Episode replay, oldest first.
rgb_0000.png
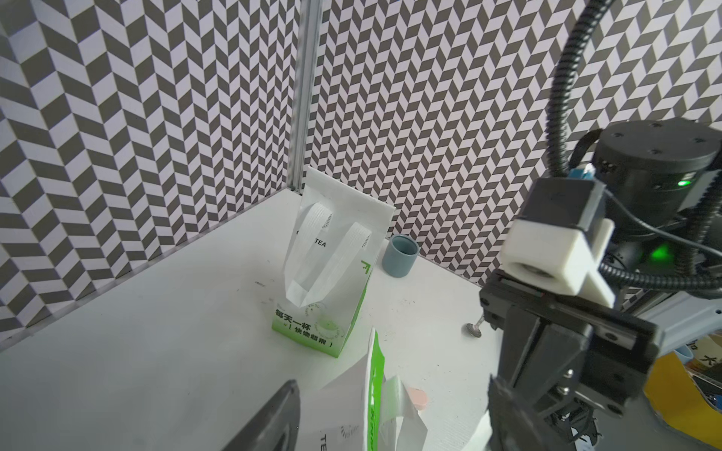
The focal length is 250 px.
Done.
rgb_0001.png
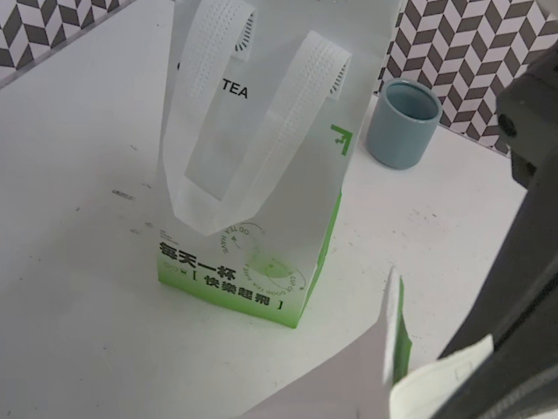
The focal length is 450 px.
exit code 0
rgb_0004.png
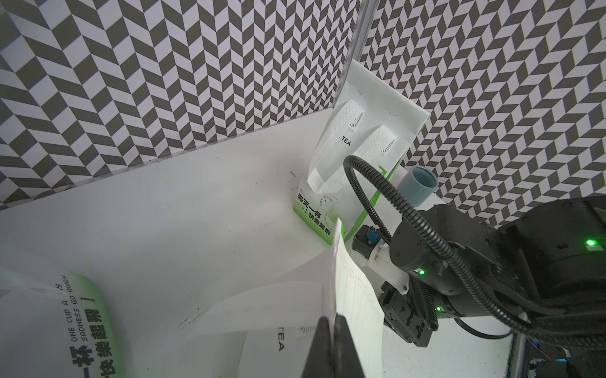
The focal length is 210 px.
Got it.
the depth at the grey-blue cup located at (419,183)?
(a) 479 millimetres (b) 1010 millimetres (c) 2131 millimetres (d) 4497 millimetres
a
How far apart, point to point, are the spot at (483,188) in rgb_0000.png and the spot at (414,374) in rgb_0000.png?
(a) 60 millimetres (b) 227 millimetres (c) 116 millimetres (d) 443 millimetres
d
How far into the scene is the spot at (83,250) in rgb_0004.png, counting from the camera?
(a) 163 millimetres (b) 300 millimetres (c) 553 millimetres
b
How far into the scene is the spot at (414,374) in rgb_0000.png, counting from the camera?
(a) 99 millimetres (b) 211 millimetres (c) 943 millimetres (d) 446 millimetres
d
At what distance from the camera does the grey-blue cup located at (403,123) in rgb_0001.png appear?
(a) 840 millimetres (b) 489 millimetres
b
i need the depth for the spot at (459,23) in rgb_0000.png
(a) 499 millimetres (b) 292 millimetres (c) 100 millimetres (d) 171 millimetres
a
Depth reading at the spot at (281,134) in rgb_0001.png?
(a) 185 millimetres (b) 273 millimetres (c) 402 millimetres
b
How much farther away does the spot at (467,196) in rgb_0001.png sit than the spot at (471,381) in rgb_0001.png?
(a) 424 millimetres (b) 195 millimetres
a
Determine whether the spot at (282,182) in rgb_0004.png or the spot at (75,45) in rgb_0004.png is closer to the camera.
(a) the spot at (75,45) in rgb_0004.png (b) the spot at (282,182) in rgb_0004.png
a
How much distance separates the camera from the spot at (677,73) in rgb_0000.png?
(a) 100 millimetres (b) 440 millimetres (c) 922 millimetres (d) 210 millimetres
b
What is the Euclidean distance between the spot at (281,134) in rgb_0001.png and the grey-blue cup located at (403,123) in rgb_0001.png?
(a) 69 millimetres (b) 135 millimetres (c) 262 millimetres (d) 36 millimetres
c
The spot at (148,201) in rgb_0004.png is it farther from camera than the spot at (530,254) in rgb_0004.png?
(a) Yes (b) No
a
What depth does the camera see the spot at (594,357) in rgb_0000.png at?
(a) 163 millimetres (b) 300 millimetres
a
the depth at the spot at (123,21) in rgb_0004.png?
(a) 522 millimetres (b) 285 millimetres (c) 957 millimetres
b
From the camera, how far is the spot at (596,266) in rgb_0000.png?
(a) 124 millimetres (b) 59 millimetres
a
